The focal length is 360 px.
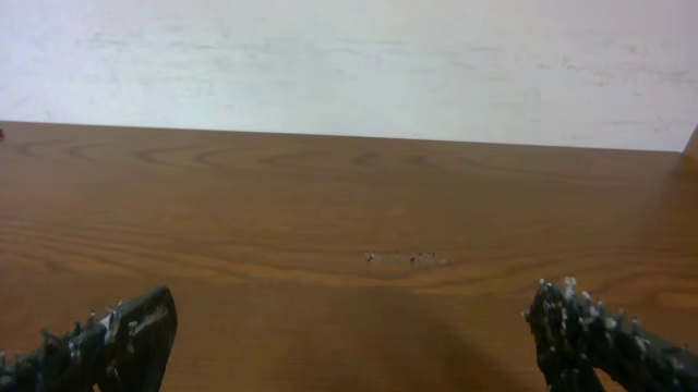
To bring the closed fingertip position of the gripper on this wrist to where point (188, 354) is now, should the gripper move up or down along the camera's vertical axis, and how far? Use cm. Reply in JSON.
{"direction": "down", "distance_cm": 8.4}

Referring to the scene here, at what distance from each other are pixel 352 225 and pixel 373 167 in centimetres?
14.6

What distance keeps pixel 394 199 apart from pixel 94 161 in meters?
0.437

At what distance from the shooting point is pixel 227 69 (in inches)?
22.21

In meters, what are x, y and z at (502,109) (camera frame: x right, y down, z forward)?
(0.257, -0.140, 0.579)

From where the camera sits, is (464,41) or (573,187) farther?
(464,41)

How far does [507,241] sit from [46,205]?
0.534 metres

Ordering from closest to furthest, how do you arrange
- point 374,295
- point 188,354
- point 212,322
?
1. point 188,354
2. point 212,322
3. point 374,295

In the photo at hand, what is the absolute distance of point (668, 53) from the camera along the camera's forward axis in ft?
1.734

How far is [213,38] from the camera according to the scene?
1.777 ft

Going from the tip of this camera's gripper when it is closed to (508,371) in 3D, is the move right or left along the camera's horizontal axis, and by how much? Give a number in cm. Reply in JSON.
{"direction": "right", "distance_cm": 11.9}

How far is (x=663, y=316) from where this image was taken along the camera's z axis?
0.302 meters

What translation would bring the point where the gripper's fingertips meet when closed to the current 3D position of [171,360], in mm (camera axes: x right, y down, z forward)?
(-127, 87, 161)

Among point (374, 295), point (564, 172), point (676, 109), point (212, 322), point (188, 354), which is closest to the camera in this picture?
point (188, 354)

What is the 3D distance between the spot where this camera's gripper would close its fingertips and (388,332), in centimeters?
20.4

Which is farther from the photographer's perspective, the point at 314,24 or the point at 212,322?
the point at 314,24

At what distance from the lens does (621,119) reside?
1.896 feet

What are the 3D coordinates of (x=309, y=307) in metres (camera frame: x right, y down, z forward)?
(-0.031, 0.096, 0.301)

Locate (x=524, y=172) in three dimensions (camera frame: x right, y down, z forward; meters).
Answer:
(0.263, -0.032, 0.520)

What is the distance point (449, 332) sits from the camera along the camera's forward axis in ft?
0.929

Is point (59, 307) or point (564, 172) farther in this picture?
point (564, 172)

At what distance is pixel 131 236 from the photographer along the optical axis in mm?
373

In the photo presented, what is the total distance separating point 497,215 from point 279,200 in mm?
265

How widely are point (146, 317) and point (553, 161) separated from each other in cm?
61.0

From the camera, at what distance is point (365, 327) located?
0.285m

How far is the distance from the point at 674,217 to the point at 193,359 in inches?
21.76

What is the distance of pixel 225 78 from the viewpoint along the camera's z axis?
1.877 ft
